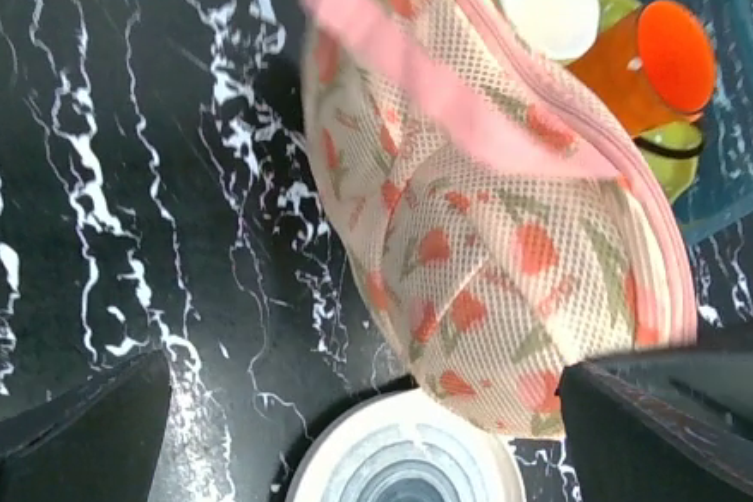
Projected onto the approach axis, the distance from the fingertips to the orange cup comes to 0.346 m.
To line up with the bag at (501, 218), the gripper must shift right.
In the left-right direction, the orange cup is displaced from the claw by 0.195 m right.
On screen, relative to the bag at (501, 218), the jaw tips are lower.
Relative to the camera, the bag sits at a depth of 0.279 m.
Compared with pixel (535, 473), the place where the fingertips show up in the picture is higher.
